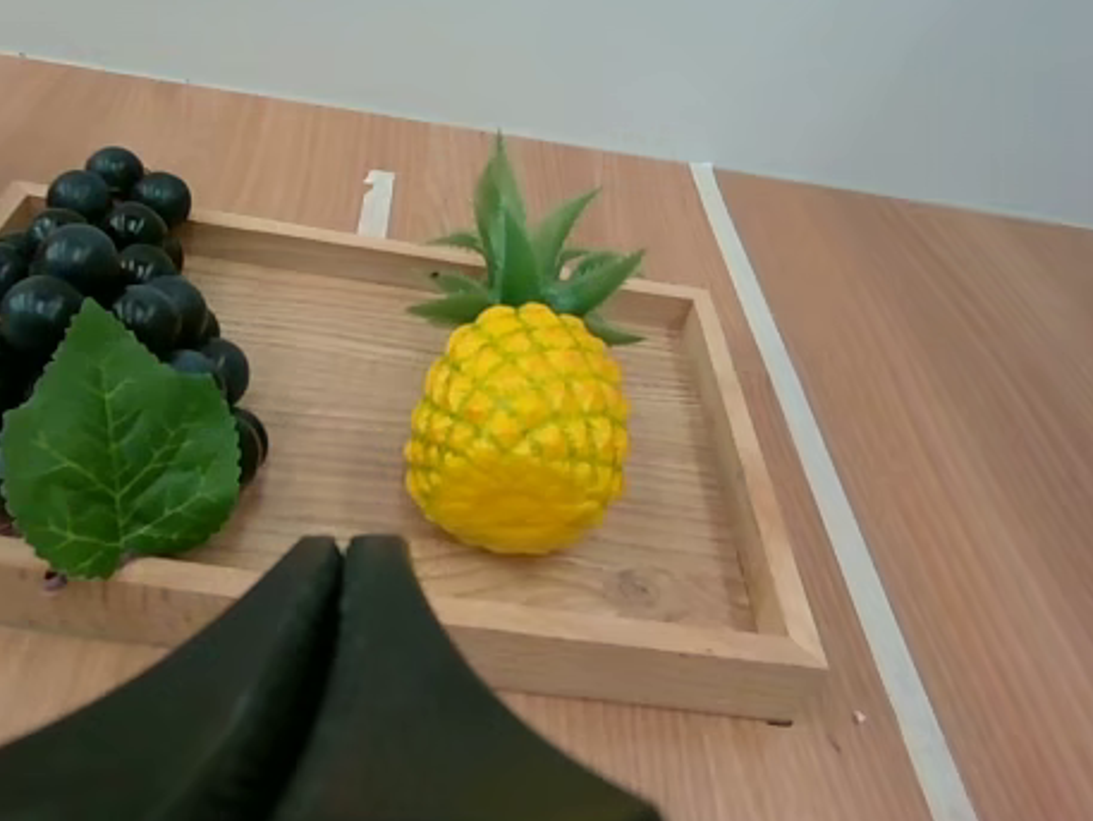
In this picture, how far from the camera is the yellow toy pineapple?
Roughly 8.8 inches.
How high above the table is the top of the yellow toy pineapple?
Roughly 2.6 inches.
